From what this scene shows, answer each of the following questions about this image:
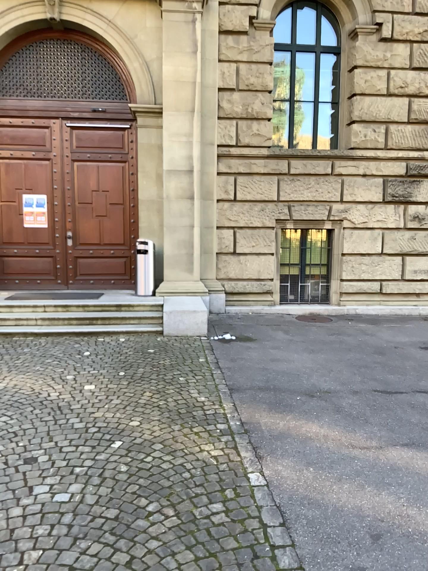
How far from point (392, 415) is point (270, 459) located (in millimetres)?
1452

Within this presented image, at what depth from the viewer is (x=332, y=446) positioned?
3645 mm

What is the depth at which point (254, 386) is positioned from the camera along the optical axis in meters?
4.98

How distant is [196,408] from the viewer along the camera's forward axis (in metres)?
4.39

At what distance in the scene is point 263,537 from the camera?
2578 mm

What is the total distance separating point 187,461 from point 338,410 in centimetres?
165

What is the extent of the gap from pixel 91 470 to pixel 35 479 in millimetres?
359

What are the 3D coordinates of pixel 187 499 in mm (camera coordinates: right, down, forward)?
(-159, 1359, 2926)

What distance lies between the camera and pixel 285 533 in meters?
2.62

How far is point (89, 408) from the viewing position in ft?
14.2

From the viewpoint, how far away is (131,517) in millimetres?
2748

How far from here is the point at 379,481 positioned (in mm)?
3137

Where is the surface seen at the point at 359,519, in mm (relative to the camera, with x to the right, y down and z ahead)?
(843, 1389, 2742)

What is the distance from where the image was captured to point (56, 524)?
2.70 meters

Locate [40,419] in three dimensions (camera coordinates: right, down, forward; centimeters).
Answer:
(-148, 120, 407)
